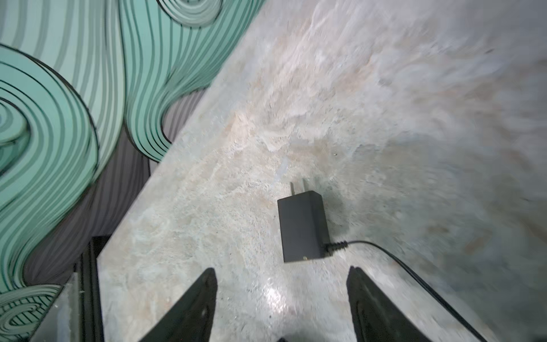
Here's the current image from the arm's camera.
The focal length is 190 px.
Compute the lateral displacement of the adapter at (302, 228) from the center of the fingertips. (Unit: centimetres) Round it. Number only. Positive means right. -> 2
Given the gripper's current pointing direction, how far ahead of the fingertips is the adapter at (302, 228)? (Unit: centimetres) Round it. Number only. -> 5
